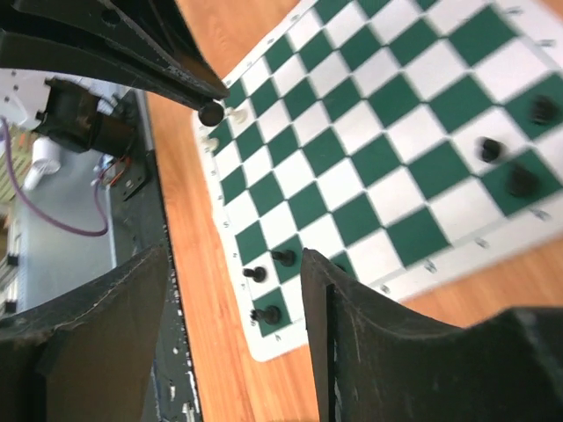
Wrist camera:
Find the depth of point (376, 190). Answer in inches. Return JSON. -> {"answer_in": 12.6}
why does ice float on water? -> Ice is less dense than liquid water because its molecules spread out into an open crystal structure when it freezes.
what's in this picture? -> A wrist or gripper camera view of a green and white checkered board with small dark pieces on a wooden surface, with black gripper parts around the edges and a metal-looking area with equipment off to the left.
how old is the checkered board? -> I can't tell its age from the photo.
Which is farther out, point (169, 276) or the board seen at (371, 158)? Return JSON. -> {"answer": "point (169, 276)"}
